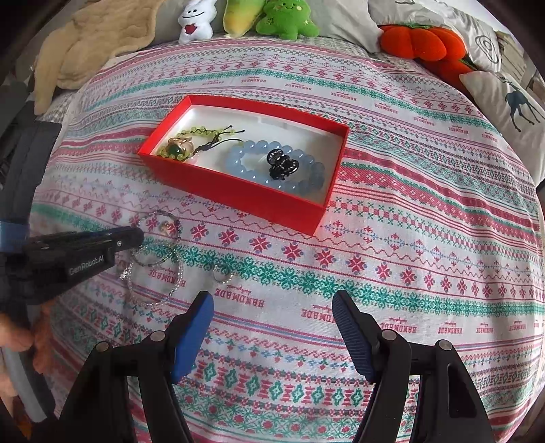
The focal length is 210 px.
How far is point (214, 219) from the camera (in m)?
0.192
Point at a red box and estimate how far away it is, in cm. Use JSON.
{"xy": [286, 210], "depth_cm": 16.0}
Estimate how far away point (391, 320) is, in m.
0.156
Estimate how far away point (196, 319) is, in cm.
8.7
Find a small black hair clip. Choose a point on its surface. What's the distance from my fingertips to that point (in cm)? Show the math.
Where the fingertips would meet: pixel (275, 297), depth ~ 12.9 cm
Small black hair clip: pixel (282, 166), depth ~ 15.5 cm
Ahead = object depth - fingertip depth = 15.5 - 12.9 = 2.6 cm
Right of the fingertips ~ 0.6 cm
Down from the fingertips ~ -9.3 cm
Straight-line distance = sqrt(ahead**2 + right**2 + down**2) = sqrt(2.6**2 + 0.6**2 + (-9.3)**2) = 9.7 cm
